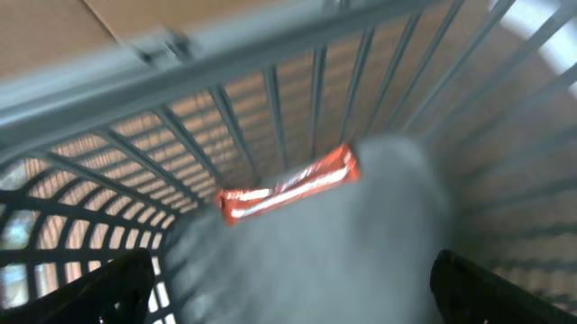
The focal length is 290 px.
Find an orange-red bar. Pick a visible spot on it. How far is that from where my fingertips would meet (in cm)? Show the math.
Where the fingertips would meet: pixel (287, 265), depth: about 9.5 cm
Orange-red bar: pixel (288, 184), depth: about 37.4 cm
Forward = object depth - fingertip depth = 37.4 - 9.5 = 27.9 cm
Right of the fingertips: about -0.2 cm
Down from the fingertips: about -0.6 cm
Straight-line distance = sqrt(forward^2 + right^2 + down^2) = sqrt(27.9^2 + (-0.2)^2 + (-0.6)^2) = 27.9 cm
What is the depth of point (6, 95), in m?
0.147
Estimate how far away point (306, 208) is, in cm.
37.5
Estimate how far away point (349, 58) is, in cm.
22.7
